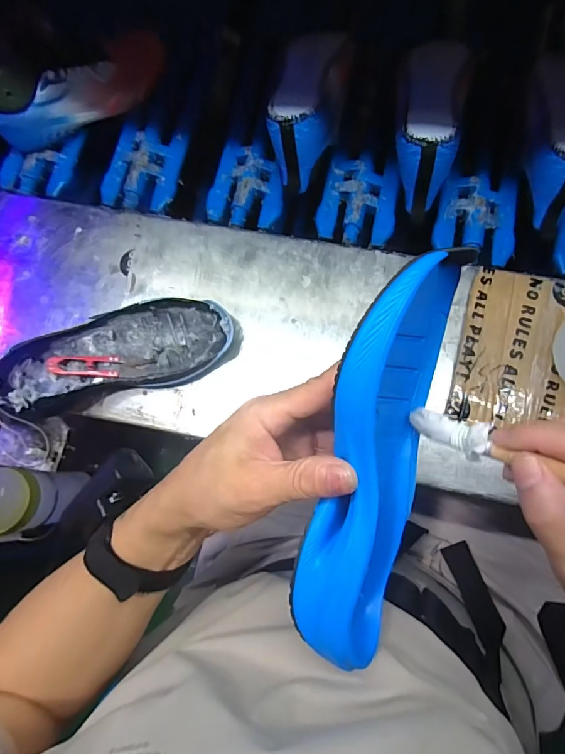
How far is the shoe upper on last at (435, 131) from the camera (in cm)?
46.8
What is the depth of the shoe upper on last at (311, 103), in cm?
48.2
